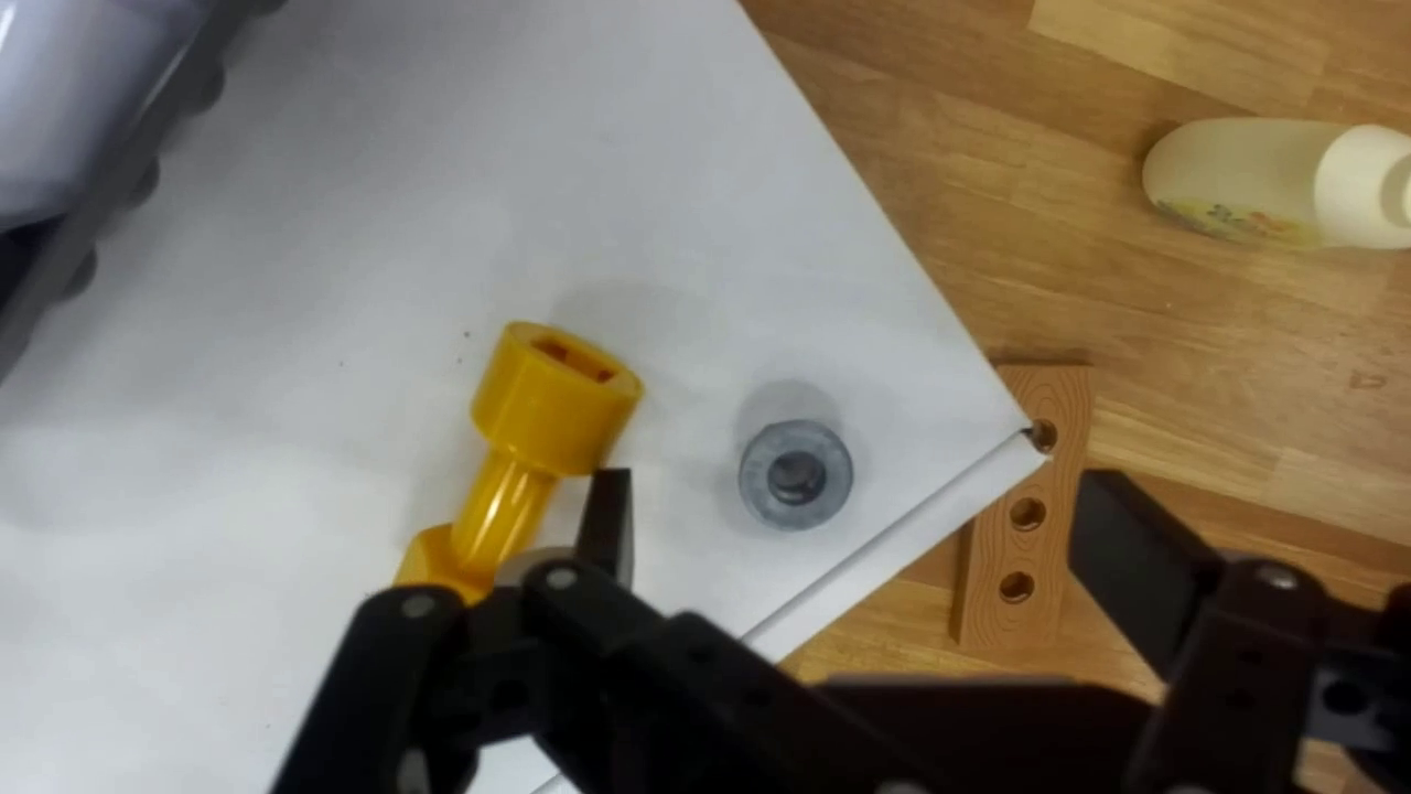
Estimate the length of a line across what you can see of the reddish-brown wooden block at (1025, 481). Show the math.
Real span ≈ 12.0 cm
Edges: (997, 657), (1044, 364)
Span in the image = √((1044 − 997)² + (657 − 364)²) = 297 px
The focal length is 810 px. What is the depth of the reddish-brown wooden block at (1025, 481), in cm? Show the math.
Distance = focal length × real span ÷ span in the image = 810 × 12.0 ÷ 297 = 32.7 cm
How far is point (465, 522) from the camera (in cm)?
16.6
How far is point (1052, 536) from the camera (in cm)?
31.3
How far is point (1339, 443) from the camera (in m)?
0.320
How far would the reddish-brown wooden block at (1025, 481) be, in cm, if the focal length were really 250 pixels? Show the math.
Distance = focal length × real span ÷ span in the image = 250 × 12.0 ÷ 297 = 10.1 cm
